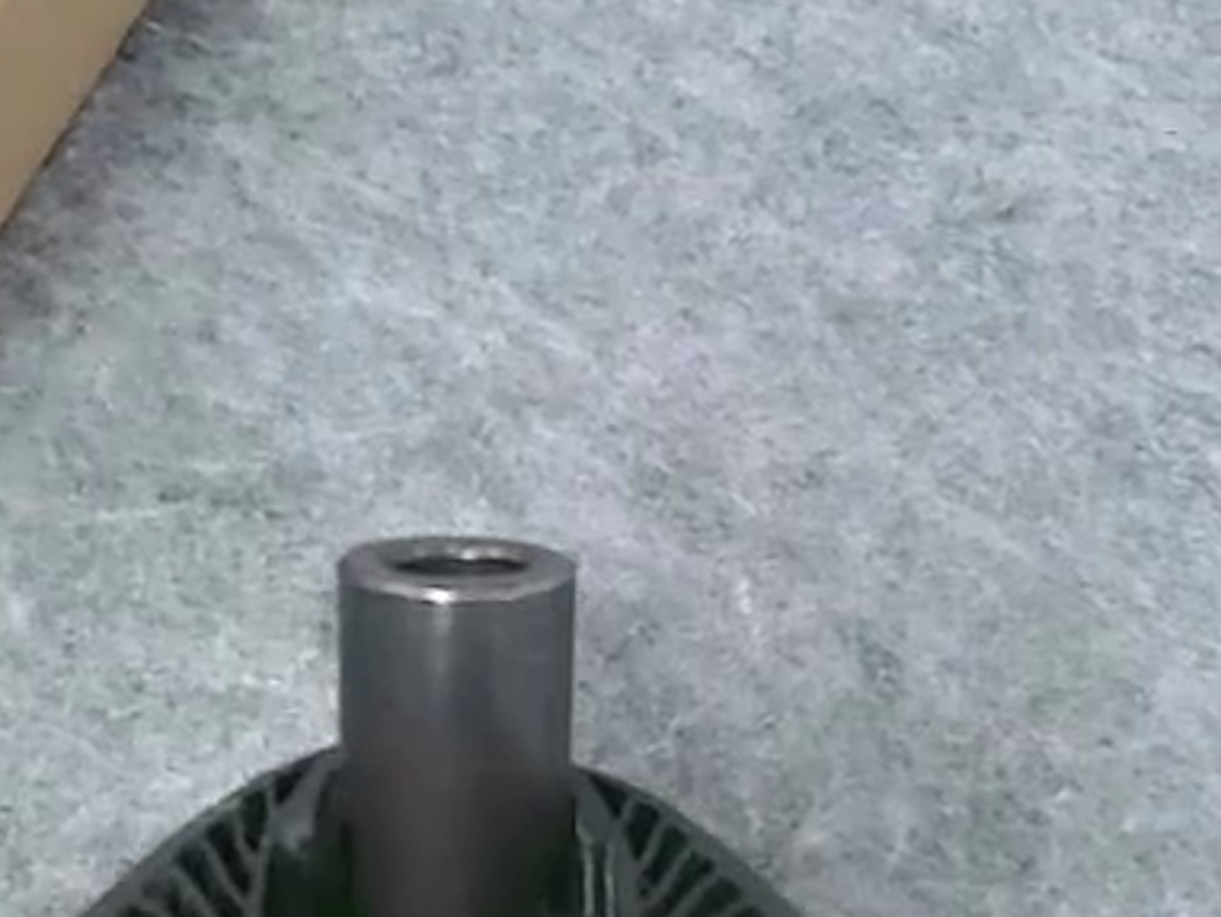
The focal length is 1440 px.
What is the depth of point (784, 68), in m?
0.25
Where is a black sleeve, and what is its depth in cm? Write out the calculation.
Location: (458, 723)
Endpoints: (345, 782), (575, 780)
Size in the image = √((575 - 345)² + (782 - 780)²) = 230 px
Physical size ≈ 1.9 cm
Distance from the camera = focal length × physical size / size in the image = 1440 × 1.9 / 230 = 11.9 cm
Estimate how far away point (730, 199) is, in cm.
23.2
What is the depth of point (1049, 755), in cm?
19.5
